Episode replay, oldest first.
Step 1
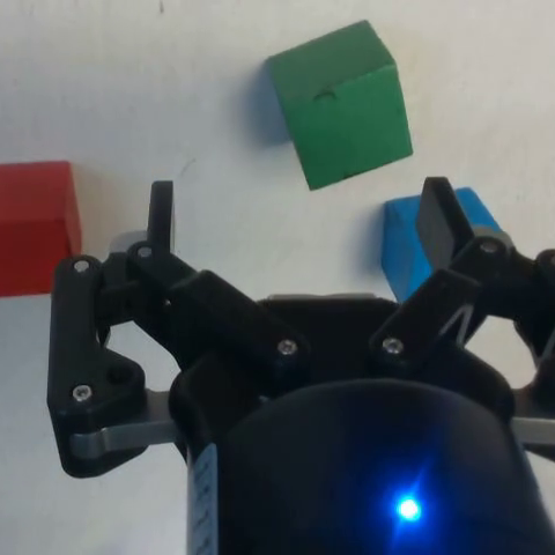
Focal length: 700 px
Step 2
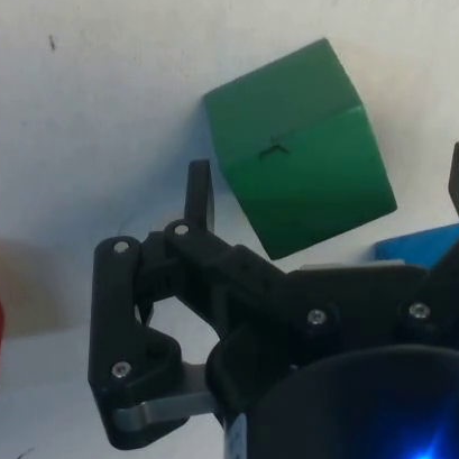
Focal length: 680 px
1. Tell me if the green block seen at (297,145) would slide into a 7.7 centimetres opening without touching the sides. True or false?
True.
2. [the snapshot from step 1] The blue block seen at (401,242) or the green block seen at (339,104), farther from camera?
The blue block is further.
